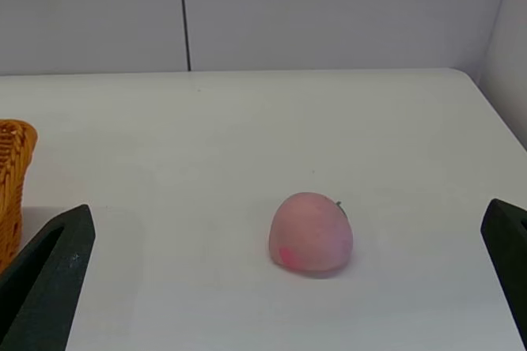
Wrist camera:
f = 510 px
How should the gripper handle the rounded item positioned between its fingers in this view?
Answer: It should close slowly and apply only gentle, even pressure to avoid bruising or denting the item.
Guess how far the peach seen at (310, 233) is from the lens.
Answer: The distance from the camera to the peach seen at (310, 233) comes out to 37.8 centimeters.
Ignore everything else; how wide is the peach seen at (310, 233)?
Answer: Side to side, the width of the peach seen at (310, 233) is about 6.4 centimeters.
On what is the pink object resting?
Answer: The pink object is resting on a white tabletop.
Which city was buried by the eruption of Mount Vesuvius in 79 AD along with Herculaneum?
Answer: The city of Pompeii was buried by that eruption.
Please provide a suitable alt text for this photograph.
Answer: A pink, peach-like object rests on a white table, viewed between two dark gripper fingers, with part of a woven basket at the left edge.
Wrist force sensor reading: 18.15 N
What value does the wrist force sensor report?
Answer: The wrist force sensor reports 18.15 N.
